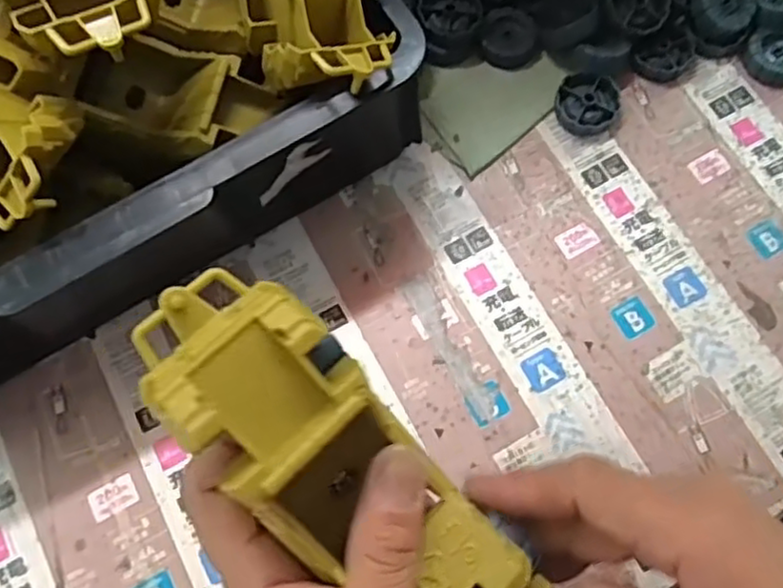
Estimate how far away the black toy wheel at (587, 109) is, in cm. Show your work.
Edge pixels: (553, 105), (621, 105)
Actual size ≈ 4.1 cm
Size in pixels = 621 − 553 = 68 px
Focal length ≈ 680 px
Distance from the camera = focal length × actual size ÷ size in pixels = 680 × 4.1 ÷ 68 = 41.0 cm
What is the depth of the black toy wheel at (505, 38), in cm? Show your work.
Edge pixels: (508, 6), (508, 70)
Actual size ≈ 4.0 cm
Size in pixels = 70 − 6 = 64 px
Distance from the camera = focal length × actual size ÷ size in pixels = 680 × 4.0 ÷ 64 = 42.5 cm
